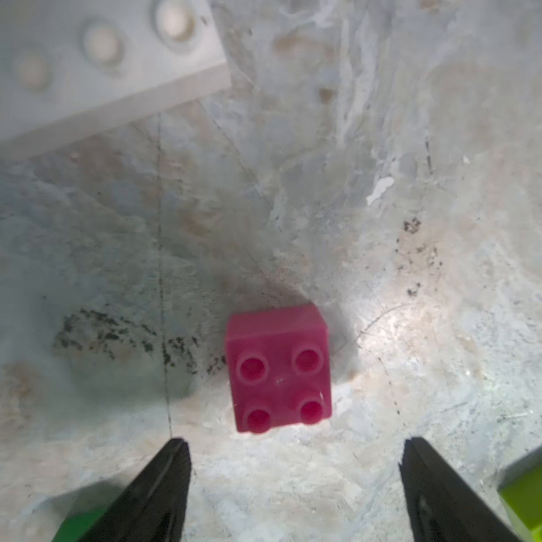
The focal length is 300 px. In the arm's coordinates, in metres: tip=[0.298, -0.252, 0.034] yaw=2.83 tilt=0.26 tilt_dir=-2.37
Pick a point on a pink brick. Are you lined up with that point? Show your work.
Pink brick: at (275, 341)
Spot straight below the gripper: (287, 393)
Offset right in the image: about -0.005 m
Offset up in the image: about 0.031 m
Image right, in the arm's axes = (cos(yaw), sin(yaw)) = (cos(2.83), sin(2.83)) = (-0.952, 0.307)
Image up, in the arm's axes = (-sin(yaw), cos(yaw)) = (-0.307, -0.952)
Move = offset right * image right + offset up * image up = -0.005 * (-0.952, 0.307) + 0.031 * (-0.307, -0.952) = (-0.005, -0.031) m
New position = tip + move = (0.298, -0.252) + (-0.005, -0.031) = (0.293, -0.283) m
Length of the move = sqrt((-0.005)^2 + (-0.031)^2) = 0.031 m
Lined up (within 0.02 m)? 0.031 >= 0.02, so no
